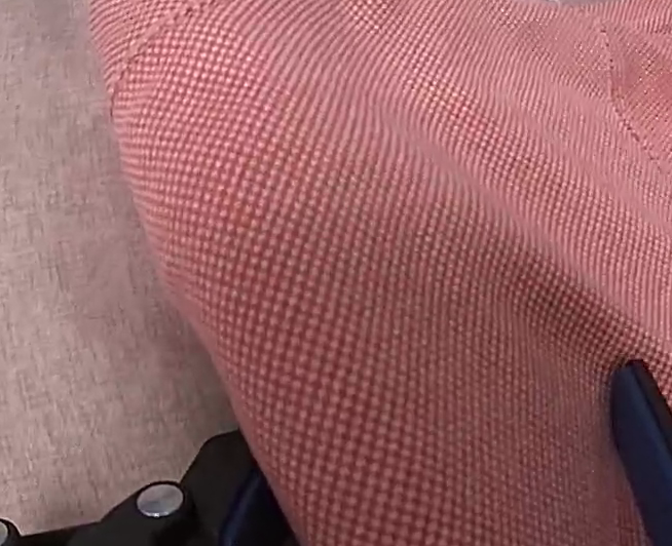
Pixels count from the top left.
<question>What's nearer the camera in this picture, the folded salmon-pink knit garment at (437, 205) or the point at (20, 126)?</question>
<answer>the folded salmon-pink knit garment at (437, 205)</answer>
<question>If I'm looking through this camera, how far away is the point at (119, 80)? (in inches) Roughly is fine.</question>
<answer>about 4 in</answer>
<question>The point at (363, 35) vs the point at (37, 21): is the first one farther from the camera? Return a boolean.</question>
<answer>false</answer>
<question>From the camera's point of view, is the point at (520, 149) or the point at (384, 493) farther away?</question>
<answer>the point at (520, 149)</answer>
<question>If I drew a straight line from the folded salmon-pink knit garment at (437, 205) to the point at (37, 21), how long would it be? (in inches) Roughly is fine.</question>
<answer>about 5 in</answer>
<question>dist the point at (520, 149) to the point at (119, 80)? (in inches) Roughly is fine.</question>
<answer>about 3 in</answer>
